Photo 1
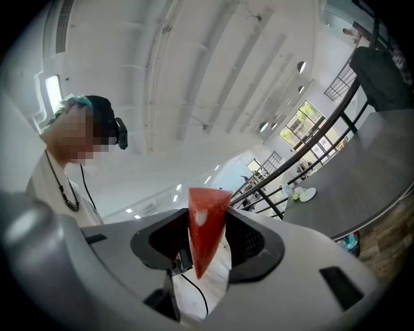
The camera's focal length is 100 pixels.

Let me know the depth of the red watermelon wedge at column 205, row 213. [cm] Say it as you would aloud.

six centimetres

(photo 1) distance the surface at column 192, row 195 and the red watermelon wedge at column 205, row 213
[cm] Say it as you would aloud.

two centimetres

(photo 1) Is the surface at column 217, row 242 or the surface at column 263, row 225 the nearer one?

the surface at column 263, row 225

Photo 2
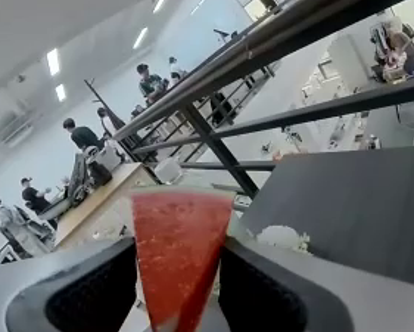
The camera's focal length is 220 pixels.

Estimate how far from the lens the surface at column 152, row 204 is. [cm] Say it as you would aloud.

eight centimetres

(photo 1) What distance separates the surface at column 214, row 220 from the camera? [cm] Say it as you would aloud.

six centimetres

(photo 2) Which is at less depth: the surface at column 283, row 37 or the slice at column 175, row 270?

the slice at column 175, row 270

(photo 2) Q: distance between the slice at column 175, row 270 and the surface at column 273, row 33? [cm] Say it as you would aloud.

forty-seven centimetres

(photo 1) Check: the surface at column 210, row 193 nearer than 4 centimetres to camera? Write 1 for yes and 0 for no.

0

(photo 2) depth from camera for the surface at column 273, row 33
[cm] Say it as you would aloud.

forty centimetres

